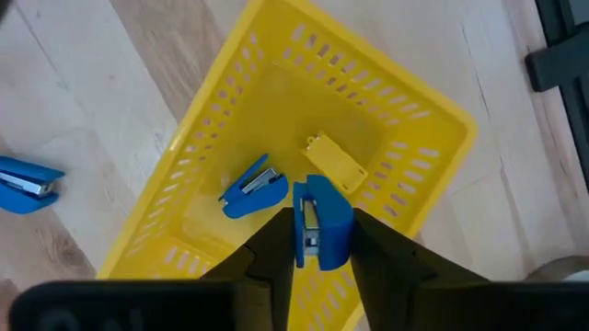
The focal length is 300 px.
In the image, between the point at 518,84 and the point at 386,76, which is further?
the point at 518,84

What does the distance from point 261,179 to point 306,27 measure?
0.081 meters

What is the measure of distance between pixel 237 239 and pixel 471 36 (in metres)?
0.194

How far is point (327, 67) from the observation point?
15.1 cm

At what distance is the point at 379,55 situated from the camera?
12.3 centimetres

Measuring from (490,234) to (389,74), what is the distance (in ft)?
0.513

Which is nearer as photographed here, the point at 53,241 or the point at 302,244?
the point at 302,244

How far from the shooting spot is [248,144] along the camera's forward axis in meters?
0.177

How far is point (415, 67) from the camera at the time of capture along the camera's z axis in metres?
0.184

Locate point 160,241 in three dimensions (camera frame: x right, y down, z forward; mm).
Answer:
(-77, 41, 168)

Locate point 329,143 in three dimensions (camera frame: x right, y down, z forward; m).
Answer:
(0.018, -0.013, 0.165)

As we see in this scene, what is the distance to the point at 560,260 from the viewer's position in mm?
218

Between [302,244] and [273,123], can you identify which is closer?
[302,244]

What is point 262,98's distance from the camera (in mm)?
173

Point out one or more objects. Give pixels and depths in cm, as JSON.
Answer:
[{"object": "blue stapler", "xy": [321, 225], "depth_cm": 8.6}]

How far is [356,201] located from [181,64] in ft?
0.421

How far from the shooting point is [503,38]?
188mm

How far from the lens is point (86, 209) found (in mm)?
173
